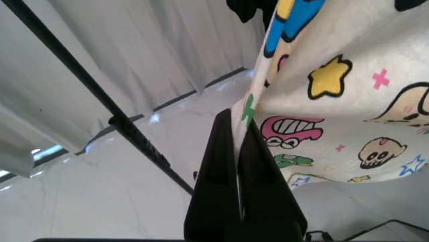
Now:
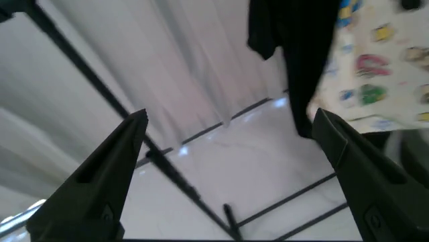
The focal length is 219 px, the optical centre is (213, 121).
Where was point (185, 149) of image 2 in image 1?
[156, 116]
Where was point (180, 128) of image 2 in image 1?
[151, 94]
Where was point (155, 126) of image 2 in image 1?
[123, 90]
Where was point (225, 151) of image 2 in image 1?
[197, 120]
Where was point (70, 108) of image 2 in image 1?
[23, 66]
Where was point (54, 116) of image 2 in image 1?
[3, 74]
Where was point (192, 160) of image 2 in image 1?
[163, 128]
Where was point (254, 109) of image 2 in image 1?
[229, 79]
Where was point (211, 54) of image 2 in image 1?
[186, 15]
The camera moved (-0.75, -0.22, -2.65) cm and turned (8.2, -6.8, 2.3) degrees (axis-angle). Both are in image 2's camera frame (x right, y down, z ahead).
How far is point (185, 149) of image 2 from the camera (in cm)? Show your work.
Same point in image 1: (156, 116)
Lens distortion: small
With the camera's turn undone = (156, 116) rotated by (-8.2, 6.8, -2.3) degrees = (183, 149)
Shift in x = 183 - 185 = -2 px, too small to triangulate
Depth by eye ≈ 158.9 cm
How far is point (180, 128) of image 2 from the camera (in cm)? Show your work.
Same point in image 1: (151, 94)
Lens distortion: small
With the camera's turn undone = (151, 94) rotated by (-8.2, 6.8, -2.3) degrees = (178, 128)
Shift in x = 178 - 180 = -2 px, too small to triangulate
Depth by eye ≈ 157.1 cm
